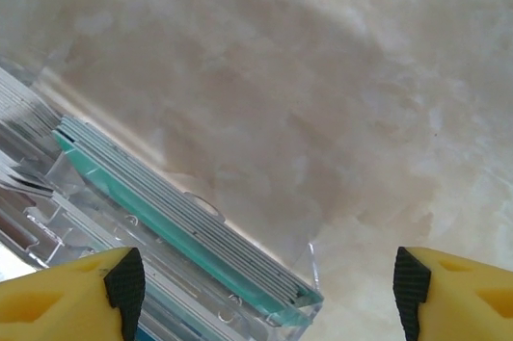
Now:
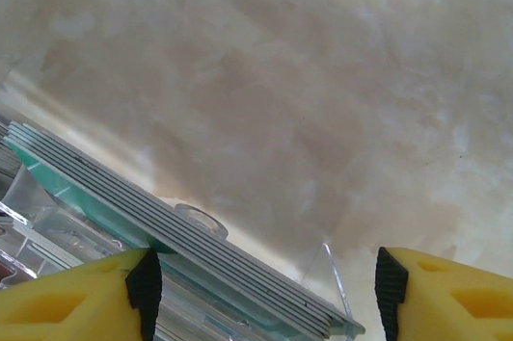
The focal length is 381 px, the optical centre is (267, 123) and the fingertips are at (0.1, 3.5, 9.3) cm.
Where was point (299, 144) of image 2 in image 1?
[292, 125]
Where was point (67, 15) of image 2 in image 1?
[88, 14]
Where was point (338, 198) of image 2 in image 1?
[327, 172]
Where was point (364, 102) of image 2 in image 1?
[350, 88]
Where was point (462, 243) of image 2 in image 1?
[437, 210]
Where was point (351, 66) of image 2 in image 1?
[338, 57]
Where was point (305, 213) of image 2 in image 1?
[298, 185]
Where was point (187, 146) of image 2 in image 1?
[194, 127]
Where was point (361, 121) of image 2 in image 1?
[347, 104]
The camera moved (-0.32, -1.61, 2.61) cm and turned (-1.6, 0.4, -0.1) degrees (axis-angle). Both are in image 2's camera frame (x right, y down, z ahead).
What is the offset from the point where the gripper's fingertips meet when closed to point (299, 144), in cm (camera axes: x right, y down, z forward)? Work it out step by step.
Match in image 1: (292, 125)
Lens distortion: small
Corrected for the turn = (292, 125) rotated by (1.6, -0.4, 0.1) degrees = (289, 114)
Disparity in y = 114 − 144 = -30 px
Pixels from centre = 114 − 123 = -9 px
Depth = (focal length × move down − pixels from centre × move ahead) ÷ disparity = (381 × (-1.61) − (-9) × 2.61) ÷ (-30) = (-613.41 − (-23.49)) ÷ (-30) = -589.92 ÷ (-30) = 19.7 cm
Right of the camera = (x − centre x) × depth ÷ focal length = (299 − 267) × 19.7 ÷ 381 = 1.7 cm
Down from the camera = (y − centre y) × depth ÷ focal length = (144 − 123) × 19.7 ÷ 381 = 1.1 cm
Offset = (right, down, depth) − fingertips = (1.7, 1.1, 19.7) − (0.1, 3.5, 9.3) = (1.6, -2.4, 10.4) cm
Between the fingers? no
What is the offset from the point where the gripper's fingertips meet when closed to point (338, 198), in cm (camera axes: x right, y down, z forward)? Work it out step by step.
Match in image 1: (327, 172)
Lens distortion: small
Corrected for the turn = (327, 172) rotated by (1.6, -0.4, 0.1) degrees = (324, 161)
Disparity in y = 161 − 198 = -37 px
Pixels from centre = 161 − 123 = 38 px
Depth = (focal length × move down − pixels from centre × move ahead) ÷ disparity = (381 × (-1.61) − 38 × 2.61) ÷ (-37) = (-613.41 − 99.18) ÷ (-37) = -712.59 ÷ (-37) = 19.3 cm
Right of the camera = (x − centre x) × depth ÷ focal length = (338 − 267) × 19.3 ÷ 381 = 3.6 cm
Down from the camera = (y − centre y) × depth ÷ focal length = (198 − 123) × 19.3 ÷ 381 = 3.8 cm
Offset = (right, down, depth) − fingertips = (3.6, 3.8, 19.3) − (0.1, 3.5, 9.3) = (3.5, 0.3, 10.0) cm
Between the fingers? no
